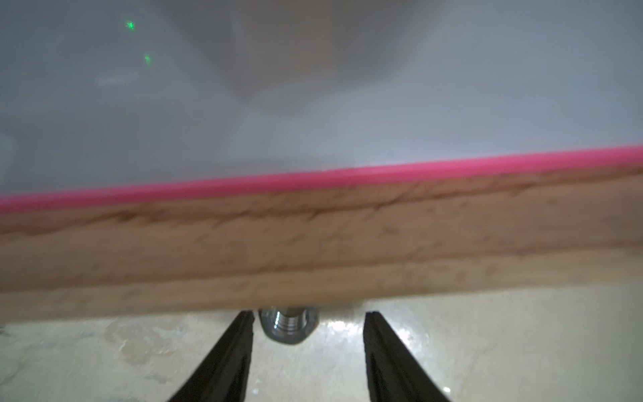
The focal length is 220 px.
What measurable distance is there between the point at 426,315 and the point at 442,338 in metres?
0.013

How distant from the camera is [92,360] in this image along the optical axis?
0.353ft

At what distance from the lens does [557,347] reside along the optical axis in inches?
4.04

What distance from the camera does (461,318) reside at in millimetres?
102

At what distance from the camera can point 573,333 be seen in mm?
102

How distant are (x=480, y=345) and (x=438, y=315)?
0.080 feet

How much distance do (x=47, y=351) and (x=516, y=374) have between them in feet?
0.728

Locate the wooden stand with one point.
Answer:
(313,250)

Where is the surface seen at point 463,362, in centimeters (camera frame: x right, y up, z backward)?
(7.0, -7.2, -10.4)

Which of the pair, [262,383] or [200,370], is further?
[262,383]

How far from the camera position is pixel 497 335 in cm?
10.2

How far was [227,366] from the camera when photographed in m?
0.068

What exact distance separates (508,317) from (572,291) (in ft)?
0.095

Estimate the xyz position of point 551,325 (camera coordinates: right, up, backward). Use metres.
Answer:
(0.108, -0.055, -0.101)

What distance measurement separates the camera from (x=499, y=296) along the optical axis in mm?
100

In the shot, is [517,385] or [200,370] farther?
[517,385]

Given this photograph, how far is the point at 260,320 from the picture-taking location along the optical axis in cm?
9.7
